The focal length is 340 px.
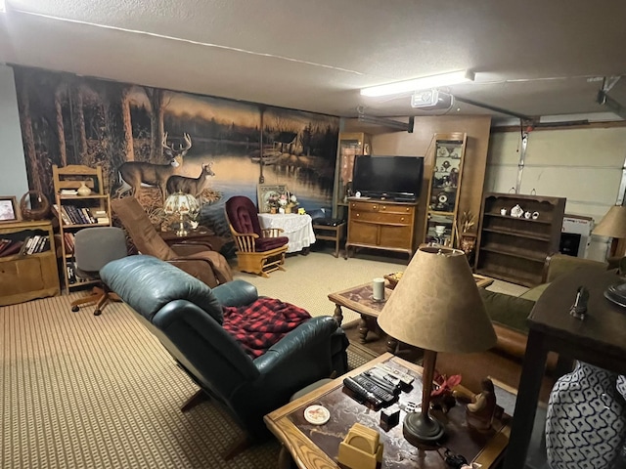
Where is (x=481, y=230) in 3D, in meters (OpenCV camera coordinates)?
(2.42, -0.06, 4.92)

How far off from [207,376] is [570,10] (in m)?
2.54

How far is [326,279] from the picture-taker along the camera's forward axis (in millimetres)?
4516

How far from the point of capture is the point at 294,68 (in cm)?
308

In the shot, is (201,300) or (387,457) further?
(201,300)

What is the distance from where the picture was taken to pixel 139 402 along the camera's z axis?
215cm

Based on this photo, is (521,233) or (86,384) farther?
(521,233)

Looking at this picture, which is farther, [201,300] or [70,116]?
[70,116]

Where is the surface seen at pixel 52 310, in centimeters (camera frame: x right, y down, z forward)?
(-254, 74, 334)

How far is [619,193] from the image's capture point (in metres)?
4.42

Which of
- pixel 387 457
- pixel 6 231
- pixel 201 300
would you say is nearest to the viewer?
pixel 387 457

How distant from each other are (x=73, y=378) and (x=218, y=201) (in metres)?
3.07

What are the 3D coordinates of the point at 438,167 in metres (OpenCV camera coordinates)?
(1.96, -1.04, 5.35)

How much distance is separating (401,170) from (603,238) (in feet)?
9.36

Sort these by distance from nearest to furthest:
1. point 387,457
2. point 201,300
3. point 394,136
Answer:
point 387,457 < point 201,300 < point 394,136

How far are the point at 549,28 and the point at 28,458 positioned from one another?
3.66m

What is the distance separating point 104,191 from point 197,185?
115 centimetres

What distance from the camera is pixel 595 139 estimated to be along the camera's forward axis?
180 inches

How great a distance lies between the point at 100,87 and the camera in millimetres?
3816

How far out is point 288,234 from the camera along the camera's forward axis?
17.0 feet

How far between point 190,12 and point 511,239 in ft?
15.8

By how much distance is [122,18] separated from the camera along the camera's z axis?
6.80ft

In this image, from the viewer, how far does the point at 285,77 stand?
11.2 feet
